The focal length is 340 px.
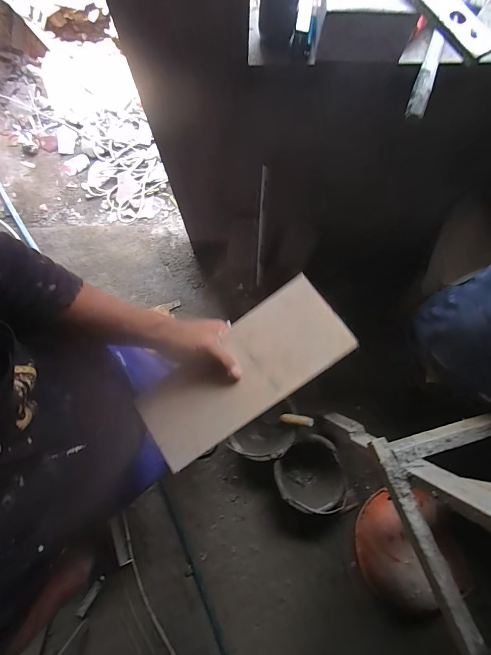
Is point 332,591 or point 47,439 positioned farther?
point 332,591

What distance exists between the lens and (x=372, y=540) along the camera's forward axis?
4.205 ft

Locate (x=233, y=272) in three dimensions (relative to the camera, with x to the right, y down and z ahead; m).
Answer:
(-0.052, -0.254, 1.462)

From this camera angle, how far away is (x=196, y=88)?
0.653 meters

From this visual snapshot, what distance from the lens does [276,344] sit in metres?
0.471

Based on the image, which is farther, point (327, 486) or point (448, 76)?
point (327, 486)

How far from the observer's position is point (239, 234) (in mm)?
1351

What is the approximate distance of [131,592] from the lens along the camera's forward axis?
1.308m

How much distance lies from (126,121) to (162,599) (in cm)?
204.5

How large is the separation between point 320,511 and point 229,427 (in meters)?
0.915

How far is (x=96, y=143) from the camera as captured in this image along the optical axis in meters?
1.570

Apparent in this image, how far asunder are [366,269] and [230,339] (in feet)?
4.108

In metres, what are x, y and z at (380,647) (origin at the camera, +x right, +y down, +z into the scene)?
(0.508, 1.193, 1.348)

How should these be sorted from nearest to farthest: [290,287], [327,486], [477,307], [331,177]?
[290,287] → [477,307] → [331,177] → [327,486]

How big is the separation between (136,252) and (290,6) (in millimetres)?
1108

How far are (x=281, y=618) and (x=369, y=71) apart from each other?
171.1cm

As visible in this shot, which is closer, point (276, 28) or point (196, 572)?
point (276, 28)

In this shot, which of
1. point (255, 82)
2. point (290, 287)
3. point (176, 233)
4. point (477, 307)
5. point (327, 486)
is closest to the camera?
point (290, 287)

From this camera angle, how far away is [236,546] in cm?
135.2

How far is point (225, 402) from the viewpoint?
489mm

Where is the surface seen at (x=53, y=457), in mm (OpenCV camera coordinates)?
(-175, 116, 314)

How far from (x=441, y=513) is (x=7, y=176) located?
2340 millimetres

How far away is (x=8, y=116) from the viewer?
160.9 cm
